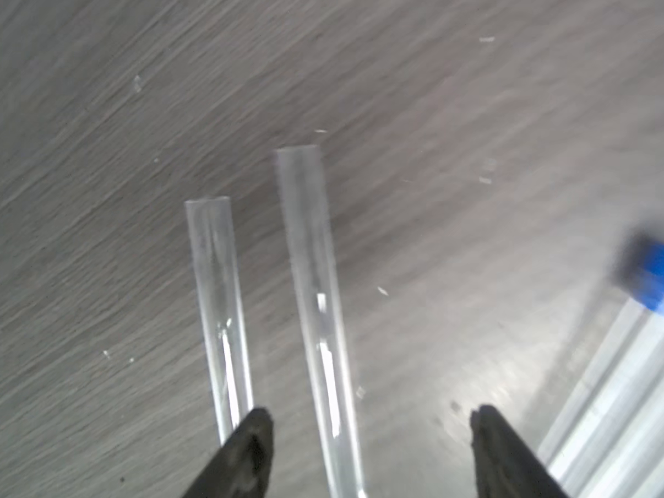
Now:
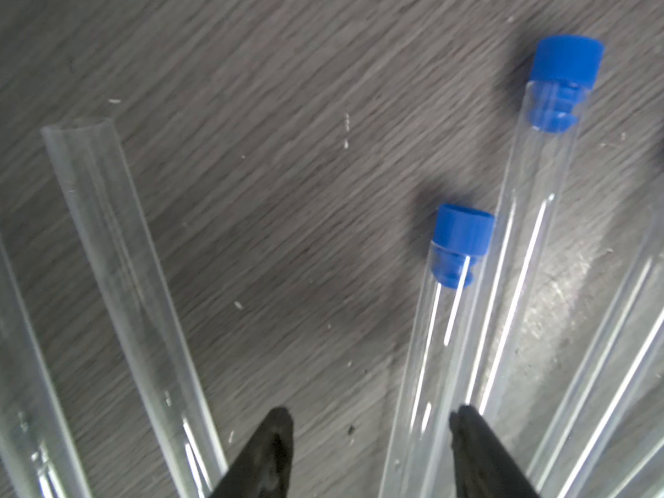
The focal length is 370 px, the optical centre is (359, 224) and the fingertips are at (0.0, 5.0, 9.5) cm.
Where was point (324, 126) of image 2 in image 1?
[474, 166]
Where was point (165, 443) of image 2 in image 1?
[315, 385]
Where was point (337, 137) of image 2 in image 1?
[479, 175]
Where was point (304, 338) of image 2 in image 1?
[431, 326]
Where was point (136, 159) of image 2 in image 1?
[327, 174]
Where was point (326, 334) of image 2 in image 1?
[448, 327]
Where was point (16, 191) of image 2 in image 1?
[242, 186]
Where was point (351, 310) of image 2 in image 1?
[472, 311]
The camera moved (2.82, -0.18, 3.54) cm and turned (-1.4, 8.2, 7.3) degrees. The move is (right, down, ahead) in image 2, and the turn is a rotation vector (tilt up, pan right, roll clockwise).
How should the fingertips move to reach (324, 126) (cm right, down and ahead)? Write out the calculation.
In image 1: (474, 166)
Lens distortion: small
With the camera's turn undone = (474, 166) rotated by (1.4, -8.2, -7.3) degrees = (410, 148)
Parallax in x = 410 - 324 = 86 px
Pixels from centre = 410 - 359 = 51 px
Depth = (focal length · move right - pixels from centre · move ahead) / parallax = (370 · 2.82 - 51 · 3.54) / 86 = (1043.4 - 180.54) / 86 = 862.86 / 86 = 10.0 cm
Right of the camera ≈ -0.9 cm
Down from the camera ≈ -2.5 cm
From the fingertips = (right, down, depth) - fingertips = (-0.9, -2.5, 10.0) - (0.0, 5.0, 9.5) = (-0.9, -7.5, 0.5) cm
Between the fingers? no
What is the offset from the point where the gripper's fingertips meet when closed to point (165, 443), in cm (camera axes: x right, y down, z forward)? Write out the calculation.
In image 1: (315, 385)
Lens distortion: small
With the camera's turn undone = (315, 385) rotated by (1.4, -8.2, -7.3) degrees = (282, 386)
Parallax in x = 282 - 165 = 117 px
Pixels from centre = 282 - 359 = -77 px
Depth = (focal length · move right - pixels from centre · move ahead) / parallax = (370 · 2.82 - (-77) · 3.54) / 117 = (1043.4 - (-272.58)) / 117 = 1315.98 / 117 = 11.2 cm
Right of the camera ≈ -5.9 cm
Down from the camera ≈ 6.2 cm
From the fingertips = (right, down, depth) - fingertips = (-5.9, 6.2, 11.2) - (0.0, 5.0, 9.5) = (-5.9, 1.2, 1.7) cm
Between the fingers? no
